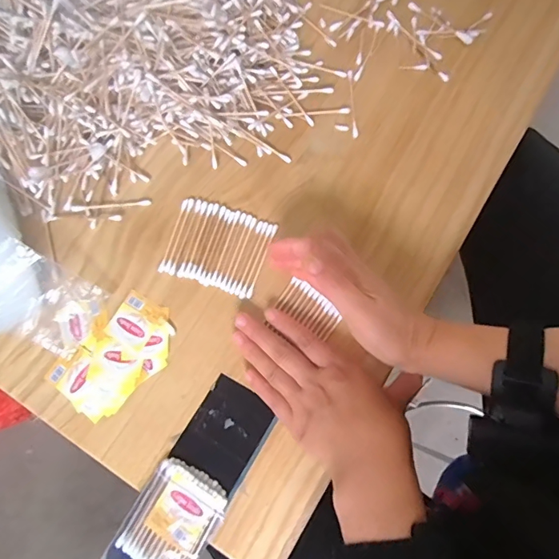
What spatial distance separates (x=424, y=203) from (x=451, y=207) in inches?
0.91

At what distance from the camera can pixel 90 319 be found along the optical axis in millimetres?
400

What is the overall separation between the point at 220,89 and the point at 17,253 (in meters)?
0.232

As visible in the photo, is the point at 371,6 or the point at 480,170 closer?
the point at 480,170

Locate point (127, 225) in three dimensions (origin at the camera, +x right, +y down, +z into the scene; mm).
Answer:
(-139, -49, 420)

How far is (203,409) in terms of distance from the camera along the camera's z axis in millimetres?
377

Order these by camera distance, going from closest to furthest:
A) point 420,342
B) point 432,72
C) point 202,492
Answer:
point 420,342, point 202,492, point 432,72

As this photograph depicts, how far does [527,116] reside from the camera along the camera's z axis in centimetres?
42.1

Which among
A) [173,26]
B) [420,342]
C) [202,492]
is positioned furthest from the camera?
[173,26]

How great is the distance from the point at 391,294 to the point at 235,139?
215 mm

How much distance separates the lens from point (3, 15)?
1.327ft

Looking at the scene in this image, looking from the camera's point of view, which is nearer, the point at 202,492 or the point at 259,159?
the point at 202,492

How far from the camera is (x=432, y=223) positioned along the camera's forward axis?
1.332 feet

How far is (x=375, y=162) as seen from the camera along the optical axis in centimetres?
42.4

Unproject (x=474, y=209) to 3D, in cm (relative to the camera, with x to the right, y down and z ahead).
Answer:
(17.3, -6.2, 40.7)

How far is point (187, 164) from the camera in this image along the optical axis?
0.429 m

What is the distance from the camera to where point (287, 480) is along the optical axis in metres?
0.360

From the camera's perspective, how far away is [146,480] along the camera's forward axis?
365 mm

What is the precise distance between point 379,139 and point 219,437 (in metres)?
0.301

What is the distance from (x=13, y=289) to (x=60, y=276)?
4.2cm

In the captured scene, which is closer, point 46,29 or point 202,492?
point 202,492

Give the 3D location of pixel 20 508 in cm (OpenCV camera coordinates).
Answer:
(-50.6, 44.8, 89.6)

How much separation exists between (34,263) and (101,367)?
0.106 meters
